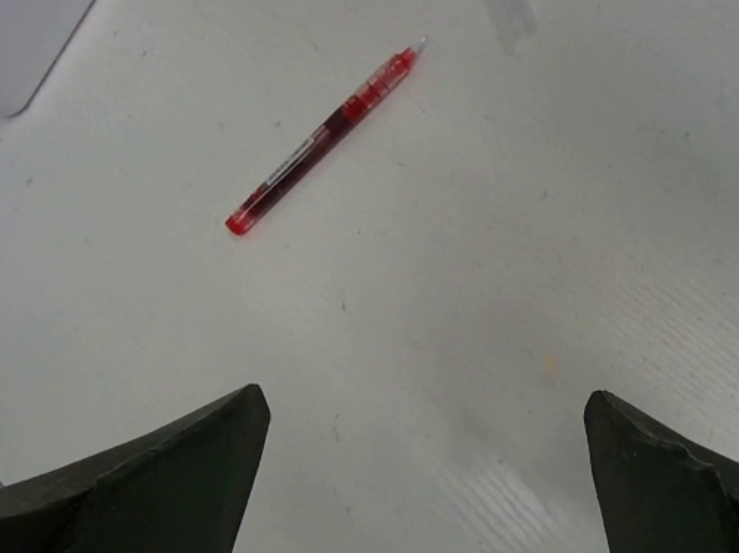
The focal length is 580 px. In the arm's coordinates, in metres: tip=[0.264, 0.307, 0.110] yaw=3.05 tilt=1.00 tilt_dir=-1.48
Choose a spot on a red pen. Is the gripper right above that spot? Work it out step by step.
Red pen: at (368, 96)
Spot straight below the gripper: (495, 399)
Offset right in the picture ~ -0.055 m
Offset up in the picture ~ 0.132 m
Picture right, in the arm's axes = (cos(yaw), sin(yaw)) = (cos(3.05), sin(3.05)) = (-0.996, 0.091)
Picture up, in the arm's axes = (-sin(yaw), cos(yaw)) = (-0.091, -0.996)
Move = offset right * picture right + offset up * picture up = -0.055 * (-0.996, 0.091) + 0.132 * (-0.091, -0.996) = (0.043, -0.136) m
Target = tip + move = (0.264, 0.307) + (0.043, -0.136) = (0.307, 0.171) m
Distance to move = sqrt(0.043**2 + (-0.136)**2) = 0.143 m
Lined up (within 0.02 m)? 0.143 >= 0.02, so no
